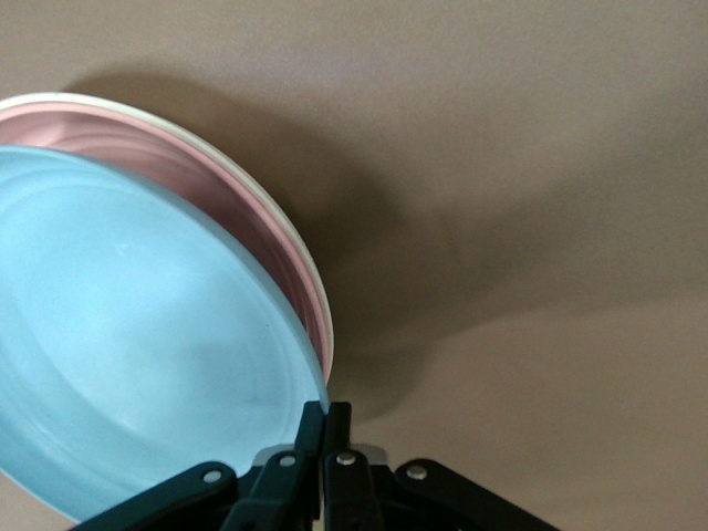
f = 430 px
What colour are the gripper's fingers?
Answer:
The gripper's fingers are black.
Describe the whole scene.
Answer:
A stack of overlapping round dishes in blue, pink and cream sits at the left of the view. A black gripper reaches in from the bottom, with its tips by the rim of the blue dish. The rest of the view is a plain tan surface with soft shadows across it.
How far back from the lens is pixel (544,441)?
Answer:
21.7cm
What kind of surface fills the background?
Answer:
A plain, smooth tan surface
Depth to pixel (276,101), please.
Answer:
16.3cm
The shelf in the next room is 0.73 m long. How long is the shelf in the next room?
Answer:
The shelf in the next room is 0.73 m long.
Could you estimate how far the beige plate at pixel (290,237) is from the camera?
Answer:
16.6cm
